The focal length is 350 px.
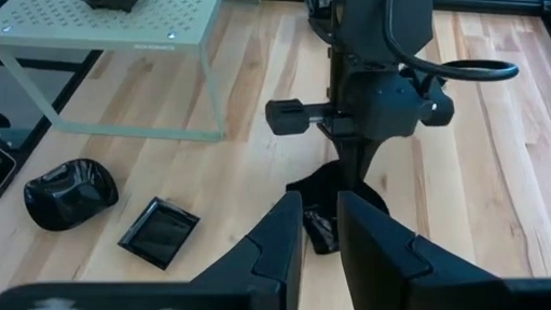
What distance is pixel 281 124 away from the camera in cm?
31.7

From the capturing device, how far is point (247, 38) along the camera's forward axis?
58.2 centimetres

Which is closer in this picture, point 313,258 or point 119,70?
point 313,258

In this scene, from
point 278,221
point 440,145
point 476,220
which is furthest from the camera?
point 440,145

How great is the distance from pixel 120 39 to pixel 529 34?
61.3 cm

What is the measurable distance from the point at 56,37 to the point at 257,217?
10.70 inches

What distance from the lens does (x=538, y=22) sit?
1.860 feet

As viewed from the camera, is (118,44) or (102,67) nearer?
(118,44)

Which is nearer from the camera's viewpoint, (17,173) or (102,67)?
(17,173)

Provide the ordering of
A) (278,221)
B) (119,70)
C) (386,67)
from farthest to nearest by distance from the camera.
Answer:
(119,70) → (386,67) → (278,221)

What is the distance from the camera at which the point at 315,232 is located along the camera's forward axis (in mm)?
358

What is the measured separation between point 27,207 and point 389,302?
1.418ft

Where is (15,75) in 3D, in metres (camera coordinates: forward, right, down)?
(0.408, -0.294, -0.091)

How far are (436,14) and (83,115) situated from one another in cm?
58.8

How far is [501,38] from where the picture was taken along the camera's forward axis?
1.798 feet

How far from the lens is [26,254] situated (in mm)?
383

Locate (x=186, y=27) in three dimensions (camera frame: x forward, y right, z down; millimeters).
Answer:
(350, -88, -126)

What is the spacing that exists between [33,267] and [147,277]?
121 mm

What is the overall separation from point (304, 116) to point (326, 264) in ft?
0.502

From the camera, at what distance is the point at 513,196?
38.5 centimetres

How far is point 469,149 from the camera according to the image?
0.426m

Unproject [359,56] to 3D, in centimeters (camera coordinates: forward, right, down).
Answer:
(24.7, 6.0, -7.0)

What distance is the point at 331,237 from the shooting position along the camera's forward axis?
0.354 m
